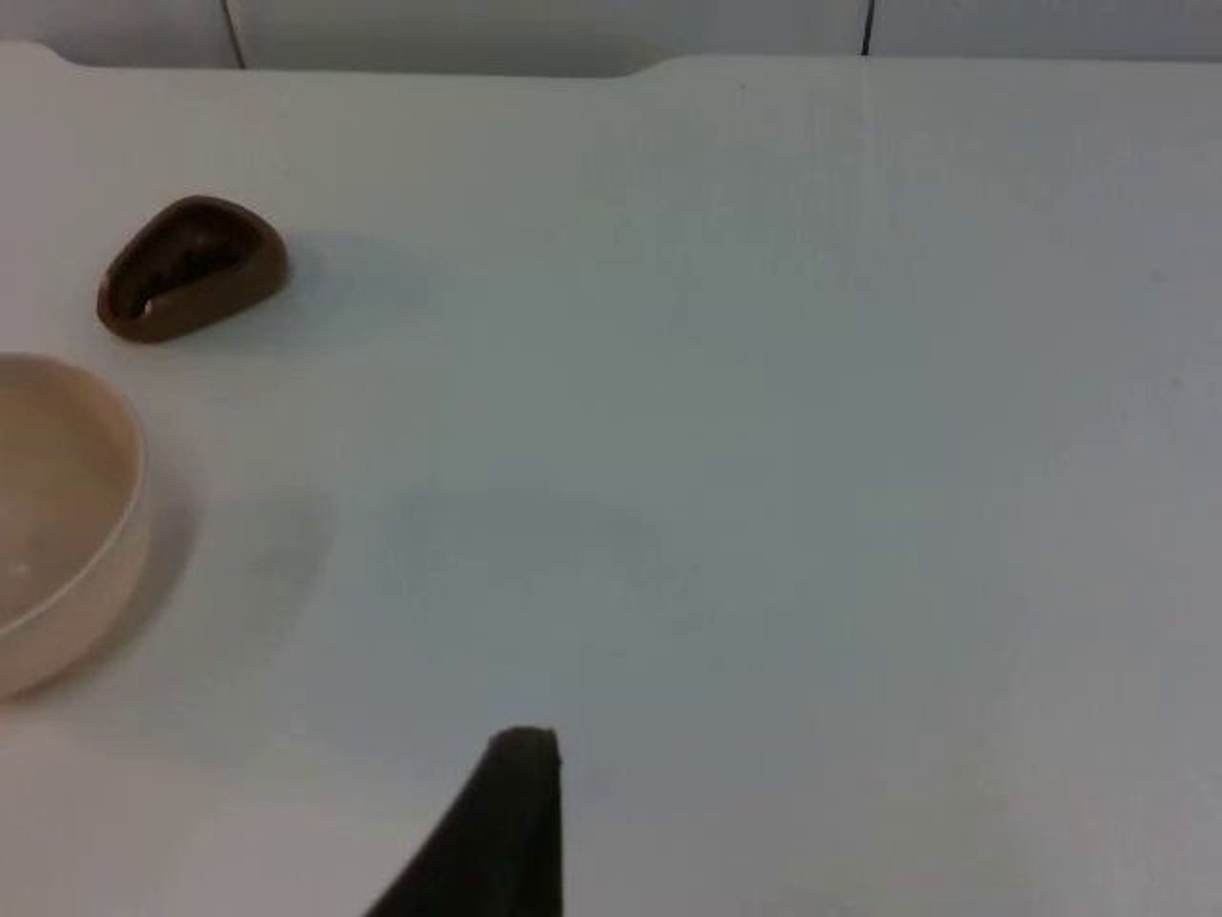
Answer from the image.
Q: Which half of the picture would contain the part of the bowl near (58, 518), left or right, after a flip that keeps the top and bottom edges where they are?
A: right
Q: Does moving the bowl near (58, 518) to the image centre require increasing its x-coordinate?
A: yes
